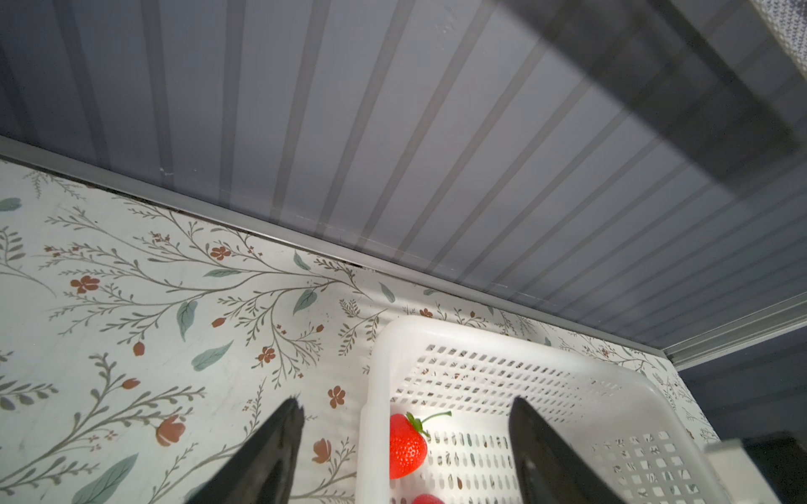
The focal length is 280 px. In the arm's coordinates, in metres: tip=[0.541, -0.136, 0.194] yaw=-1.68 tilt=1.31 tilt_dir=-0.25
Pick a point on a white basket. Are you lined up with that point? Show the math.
White basket: pixel (378, 349)
Going straight down, the gripper lands at: (295, 493)
Error right in the image ≈ 0.017 m
Error up in the image ≈ 0.059 m
Image right, in the arm's axes = (cos(yaw), sin(yaw)) = (cos(-1.68), sin(-1.68)) = (-0.109, -0.994)
Image up, in the arm's axes = (-sin(yaw), cos(yaw)) = (0.994, -0.109)
Move = error right × image right + error up × image up = 0.017 × (-0.109, -0.994) + 0.059 × (0.994, -0.109) = (0.057, -0.023) m
Goal = tip + move = (0.541, -0.136) + (0.057, -0.023) = (0.598, -0.159) m
Distance to move = √(0.057² + (-0.023)²) = 0.061 m
Lined up (within 0.02 m)? 0.061 ≥ 0.02, so no
